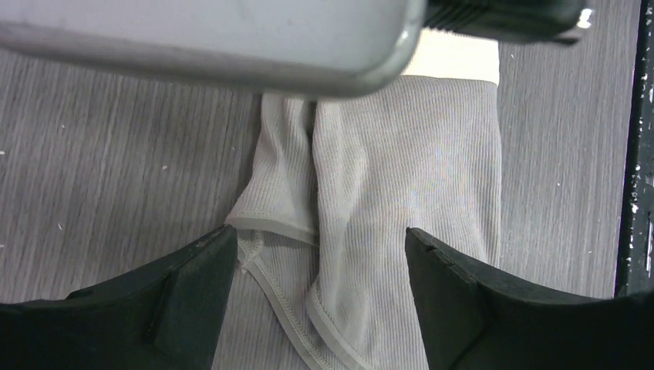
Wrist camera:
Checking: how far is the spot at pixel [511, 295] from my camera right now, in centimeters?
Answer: Roughly 6.5 cm.
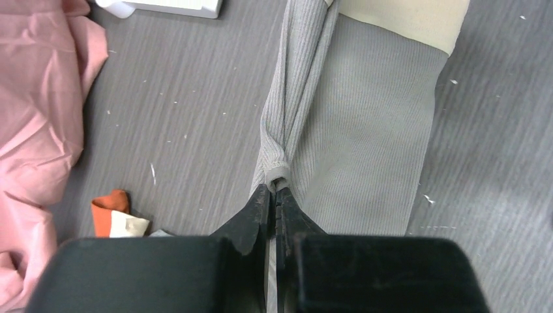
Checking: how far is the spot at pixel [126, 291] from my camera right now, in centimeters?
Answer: Roughly 3.0 cm.
